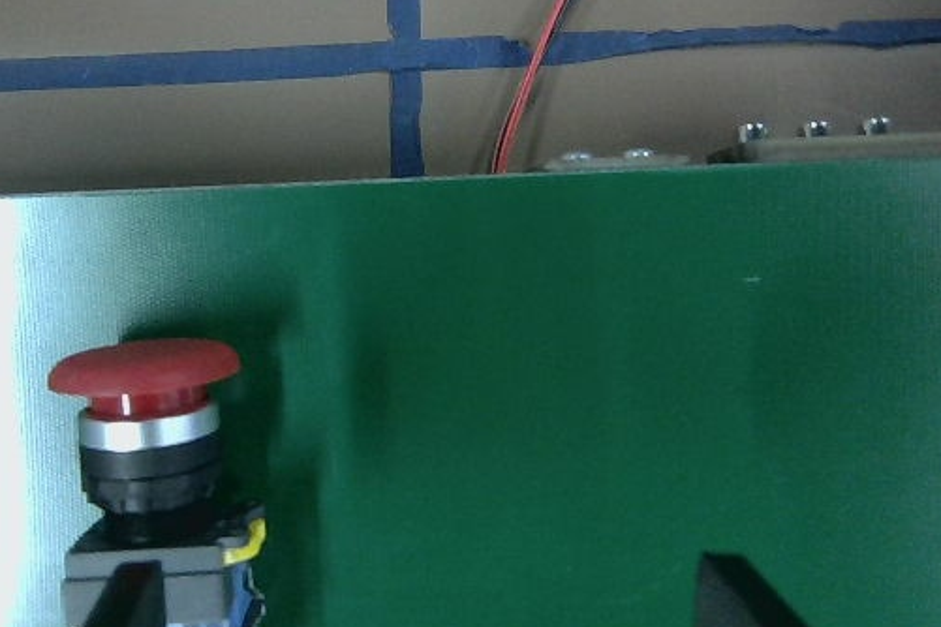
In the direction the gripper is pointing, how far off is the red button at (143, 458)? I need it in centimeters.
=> 2.5 cm
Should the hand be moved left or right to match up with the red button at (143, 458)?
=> left
